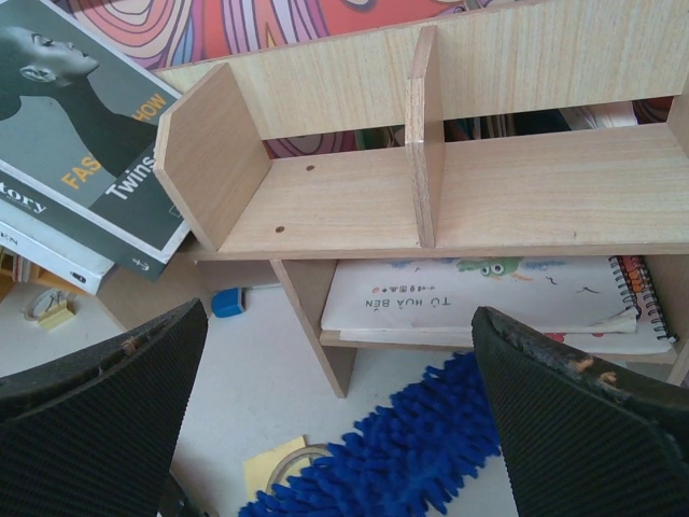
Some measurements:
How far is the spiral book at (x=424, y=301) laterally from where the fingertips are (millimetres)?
Right by 80 millimetres.

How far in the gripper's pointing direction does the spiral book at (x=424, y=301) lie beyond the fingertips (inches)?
6.3 inches.

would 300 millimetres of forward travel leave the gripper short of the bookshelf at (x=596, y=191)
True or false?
False.

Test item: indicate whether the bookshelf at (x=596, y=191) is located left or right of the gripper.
Right.

